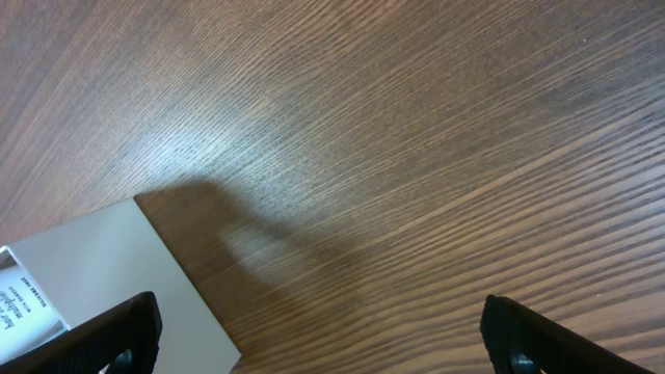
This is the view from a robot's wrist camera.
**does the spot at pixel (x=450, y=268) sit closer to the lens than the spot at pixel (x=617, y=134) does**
nope

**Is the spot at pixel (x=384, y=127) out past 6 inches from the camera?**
yep

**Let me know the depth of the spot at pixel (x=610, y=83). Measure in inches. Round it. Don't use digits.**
seven inches

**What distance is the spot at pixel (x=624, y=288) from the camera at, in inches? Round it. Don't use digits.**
eight inches

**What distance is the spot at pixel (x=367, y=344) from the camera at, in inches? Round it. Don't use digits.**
eleven inches

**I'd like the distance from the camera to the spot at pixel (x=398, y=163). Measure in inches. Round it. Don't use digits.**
nine inches

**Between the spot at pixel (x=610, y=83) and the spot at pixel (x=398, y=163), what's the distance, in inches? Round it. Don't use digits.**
five inches

